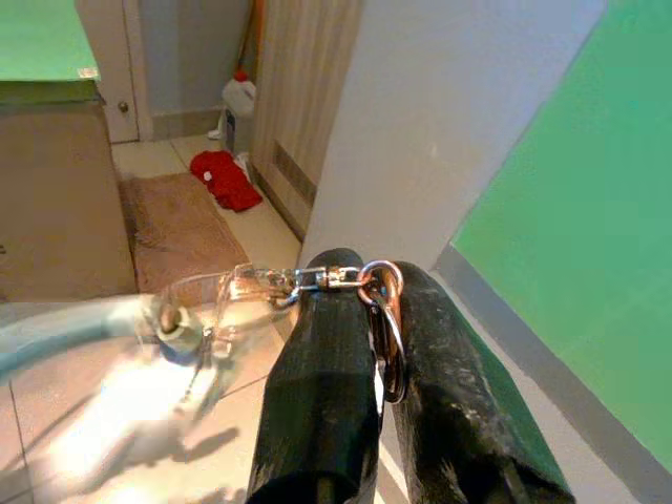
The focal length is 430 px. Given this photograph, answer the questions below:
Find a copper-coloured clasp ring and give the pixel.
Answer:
[395, 281]

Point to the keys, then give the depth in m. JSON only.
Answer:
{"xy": [393, 352], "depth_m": 0.073}

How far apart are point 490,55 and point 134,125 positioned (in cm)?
114.2

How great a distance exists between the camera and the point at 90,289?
2.895 feet

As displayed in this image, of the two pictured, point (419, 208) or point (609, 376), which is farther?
point (419, 208)

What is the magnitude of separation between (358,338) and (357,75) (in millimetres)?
532

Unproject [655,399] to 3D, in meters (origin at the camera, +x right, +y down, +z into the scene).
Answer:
(0.253, 0.120, 0.329)

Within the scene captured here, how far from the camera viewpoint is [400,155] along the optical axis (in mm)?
519

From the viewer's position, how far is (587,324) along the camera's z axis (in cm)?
35.6

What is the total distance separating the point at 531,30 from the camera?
34.0 cm

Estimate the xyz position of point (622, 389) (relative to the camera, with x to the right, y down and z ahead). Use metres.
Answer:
(0.240, 0.119, 0.348)

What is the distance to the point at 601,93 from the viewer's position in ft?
0.989

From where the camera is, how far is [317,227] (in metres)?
0.762

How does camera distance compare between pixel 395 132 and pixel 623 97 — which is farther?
pixel 395 132

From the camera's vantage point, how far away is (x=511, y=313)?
0.421 meters

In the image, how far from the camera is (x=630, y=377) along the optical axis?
1.112 ft

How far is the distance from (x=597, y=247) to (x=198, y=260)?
0.875 m

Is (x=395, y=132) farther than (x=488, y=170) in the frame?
Yes

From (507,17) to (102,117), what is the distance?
60.1cm
